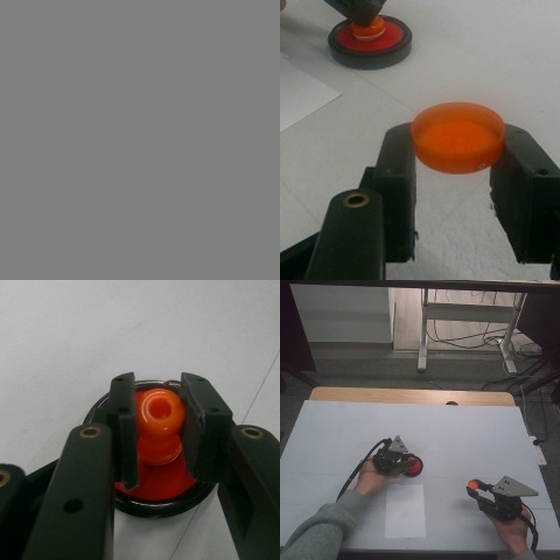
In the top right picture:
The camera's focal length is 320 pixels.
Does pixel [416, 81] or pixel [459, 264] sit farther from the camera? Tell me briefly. Pixel [416, 81], by depth.
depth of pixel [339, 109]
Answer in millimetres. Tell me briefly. I'd estimate 217 millimeters.
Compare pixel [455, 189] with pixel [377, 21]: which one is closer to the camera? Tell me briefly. I'd say pixel [455, 189].
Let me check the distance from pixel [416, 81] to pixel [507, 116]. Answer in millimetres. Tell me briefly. Looks like 72 millimeters.
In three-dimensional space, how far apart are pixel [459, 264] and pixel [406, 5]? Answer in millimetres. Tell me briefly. ~271 millimeters
